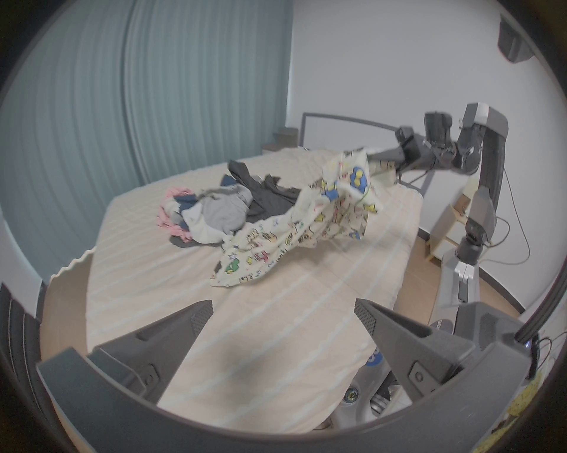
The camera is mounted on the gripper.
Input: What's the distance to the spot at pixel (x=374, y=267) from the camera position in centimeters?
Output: By my estimate, the spot at pixel (x=374, y=267) is 43.7 cm from the camera.
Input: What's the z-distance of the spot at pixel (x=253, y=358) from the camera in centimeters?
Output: Looking through the camera, the spot at pixel (x=253, y=358) is about 24.4 cm away.
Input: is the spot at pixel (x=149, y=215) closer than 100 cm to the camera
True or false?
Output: True
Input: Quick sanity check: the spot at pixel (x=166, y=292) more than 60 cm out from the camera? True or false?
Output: False
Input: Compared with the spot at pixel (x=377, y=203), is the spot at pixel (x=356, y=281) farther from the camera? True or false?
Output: True
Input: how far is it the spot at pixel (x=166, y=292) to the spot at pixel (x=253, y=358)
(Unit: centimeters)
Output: Taking depth into account, the spot at pixel (x=166, y=292) and the spot at pixel (x=253, y=358) are 28.2 cm apart.
